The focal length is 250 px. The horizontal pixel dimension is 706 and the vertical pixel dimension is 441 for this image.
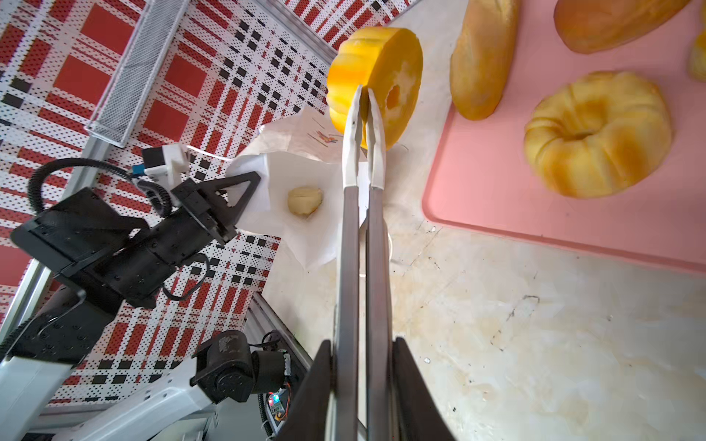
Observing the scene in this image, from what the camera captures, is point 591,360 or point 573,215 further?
point 573,215

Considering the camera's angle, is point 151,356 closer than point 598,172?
No

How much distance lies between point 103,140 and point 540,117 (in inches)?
29.18

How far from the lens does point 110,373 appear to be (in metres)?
0.560

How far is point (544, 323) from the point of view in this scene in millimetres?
206

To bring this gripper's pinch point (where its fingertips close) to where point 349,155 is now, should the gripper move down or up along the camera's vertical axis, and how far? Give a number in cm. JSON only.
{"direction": "up", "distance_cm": 7.5}

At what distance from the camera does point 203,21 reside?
0.615 meters

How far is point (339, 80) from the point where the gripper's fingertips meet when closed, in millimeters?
135

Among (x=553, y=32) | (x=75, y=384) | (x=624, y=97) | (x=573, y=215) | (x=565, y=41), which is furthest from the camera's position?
(x=75, y=384)

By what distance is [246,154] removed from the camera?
0.349m

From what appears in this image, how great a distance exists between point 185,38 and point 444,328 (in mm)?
797

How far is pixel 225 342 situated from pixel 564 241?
458mm

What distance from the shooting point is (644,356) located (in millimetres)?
161

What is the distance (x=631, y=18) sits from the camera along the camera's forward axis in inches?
7.83

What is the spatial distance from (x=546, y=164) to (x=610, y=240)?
2.77 inches

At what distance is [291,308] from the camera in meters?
0.537

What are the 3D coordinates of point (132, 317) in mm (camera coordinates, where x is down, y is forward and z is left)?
(223, 575, 525)

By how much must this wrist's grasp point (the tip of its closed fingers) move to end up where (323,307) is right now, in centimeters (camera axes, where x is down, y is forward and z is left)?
(10.5, 35.3, 6.1)

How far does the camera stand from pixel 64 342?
0.257m

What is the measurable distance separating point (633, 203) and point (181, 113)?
79.5 centimetres

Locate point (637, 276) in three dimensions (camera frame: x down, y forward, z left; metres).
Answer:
(0.041, 0.175, -0.198)

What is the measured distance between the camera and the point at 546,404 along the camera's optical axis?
0.189m

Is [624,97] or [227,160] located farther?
[227,160]

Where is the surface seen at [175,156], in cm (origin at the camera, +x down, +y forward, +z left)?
(-7.6, 33.7, 24.9)

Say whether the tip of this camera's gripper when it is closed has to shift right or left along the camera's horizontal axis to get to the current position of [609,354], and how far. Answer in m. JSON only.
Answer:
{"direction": "right", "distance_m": 0.177}

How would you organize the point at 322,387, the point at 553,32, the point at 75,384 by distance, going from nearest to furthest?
the point at 322,387 → the point at 553,32 → the point at 75,384

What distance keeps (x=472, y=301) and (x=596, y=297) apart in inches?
3.75
